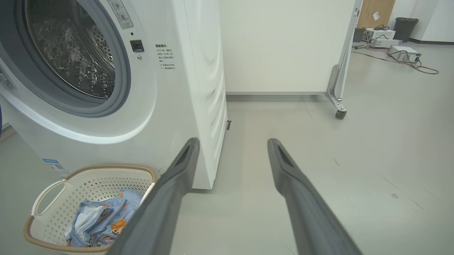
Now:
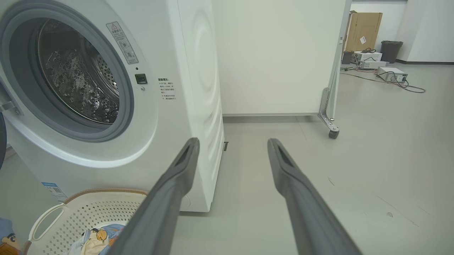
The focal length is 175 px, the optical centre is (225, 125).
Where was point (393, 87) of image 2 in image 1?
[404, 67]
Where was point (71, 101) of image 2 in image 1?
[67, 75]
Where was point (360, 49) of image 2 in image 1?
[373, 26]
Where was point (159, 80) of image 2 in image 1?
[156, 46]
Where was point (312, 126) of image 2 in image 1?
[319, 105]
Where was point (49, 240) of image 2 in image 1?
[52, 215]
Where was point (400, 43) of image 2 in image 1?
[416, 20]
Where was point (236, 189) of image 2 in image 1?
[239, 167]
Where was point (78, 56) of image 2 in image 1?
[71, 27]
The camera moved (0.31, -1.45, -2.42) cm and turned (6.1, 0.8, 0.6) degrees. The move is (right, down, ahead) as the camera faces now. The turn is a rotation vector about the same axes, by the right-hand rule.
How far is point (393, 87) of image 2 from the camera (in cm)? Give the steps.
Match in image 1: (404, 67)
Lens distortion: too large to triangulate
Depth by eye ≈ 150.1 cm
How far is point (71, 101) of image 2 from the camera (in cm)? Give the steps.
Match in image 1: (67, 75)
Lens distortion: too large to triangulate
Depth by eye ≈ 59.3 cm
